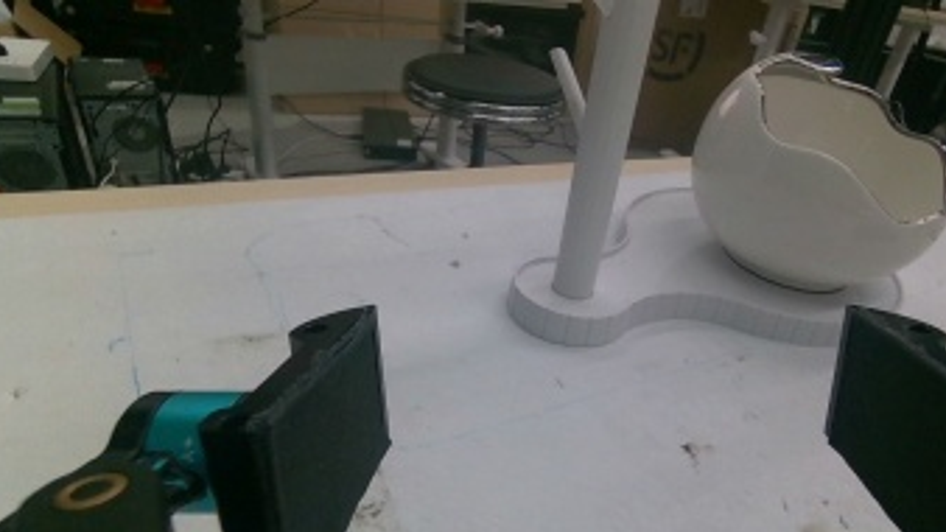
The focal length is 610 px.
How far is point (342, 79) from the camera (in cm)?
175.3
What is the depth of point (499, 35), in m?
2.039
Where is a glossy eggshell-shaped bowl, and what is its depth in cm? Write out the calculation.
Position in the image: (824, 191)
Endpoints: (702, 126), (933, 242)
Size in the image = sqrt((933 - 702)**2 + (242 - 126)**2) = 258 px
Physical size ~ 12.6 cm
Depth = focal length * physical size / size in the image = 610 * 12.6 / 258 = 29.8 cm
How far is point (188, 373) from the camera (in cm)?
22.0
